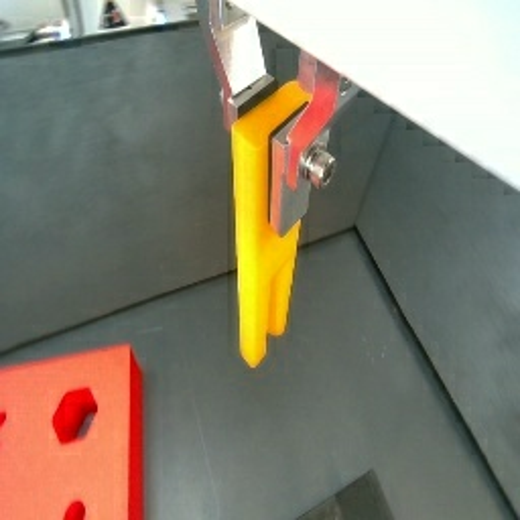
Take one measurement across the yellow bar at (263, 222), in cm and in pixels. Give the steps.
Physical span ≈ 15.9 cm
Opposite edges: (254, 366), (271, 97)
Span in pixels = √((271 - 254)² + (366 - 97)²) = 270 px
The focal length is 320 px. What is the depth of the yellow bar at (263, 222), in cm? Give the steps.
Depth = focal length · physical span / span in pixels = 320 · 15.9 / 270 = 18.8 cm
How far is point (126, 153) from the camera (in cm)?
33.3
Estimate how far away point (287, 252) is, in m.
0.188
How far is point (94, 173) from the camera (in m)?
0.327
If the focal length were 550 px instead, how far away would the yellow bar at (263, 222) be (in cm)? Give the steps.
Depth = focal length · physical span / span in pixels = 550 · 15.9 / 270 = 32.4 cm
